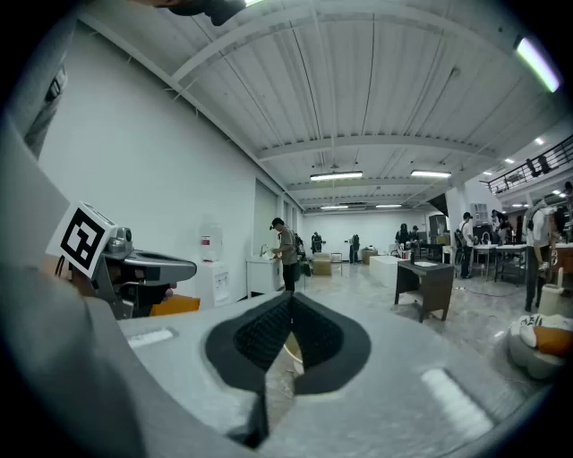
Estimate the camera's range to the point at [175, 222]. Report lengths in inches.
47.1
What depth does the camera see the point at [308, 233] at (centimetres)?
562.3
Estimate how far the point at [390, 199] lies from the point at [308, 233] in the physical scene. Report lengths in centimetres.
360.3
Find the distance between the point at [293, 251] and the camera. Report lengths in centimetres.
232.9
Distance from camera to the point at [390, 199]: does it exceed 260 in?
no
